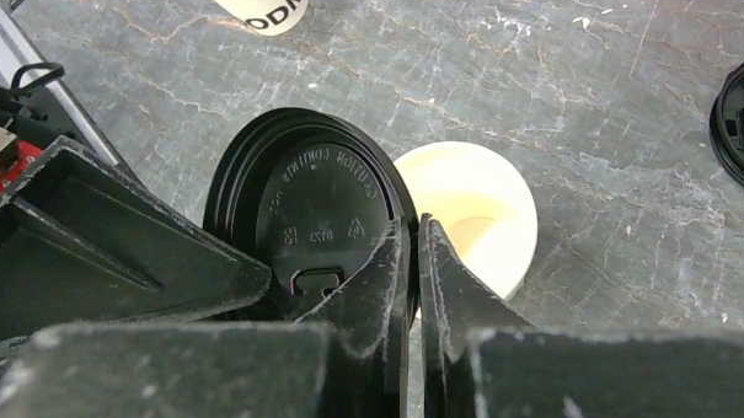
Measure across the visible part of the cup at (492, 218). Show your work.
Physical size ≈ 7.8 cm
Edges: (427, 145), (530, 262)
Size in pixels = √((530 − 427)² + (262 − 145)²) = 156 px
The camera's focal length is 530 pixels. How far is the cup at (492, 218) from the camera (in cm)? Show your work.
Distance from the camera = focal length × physical size / size in pixels = 530 × 7.8 / 156 = 26.5 cm
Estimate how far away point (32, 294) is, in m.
0.15
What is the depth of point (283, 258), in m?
0.18
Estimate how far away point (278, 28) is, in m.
0.46
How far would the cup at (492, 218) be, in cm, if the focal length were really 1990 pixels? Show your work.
Distance from the camera = focal length × physical size / size in pixels = 1990 × 7.8 / 156 = 99.5 cm
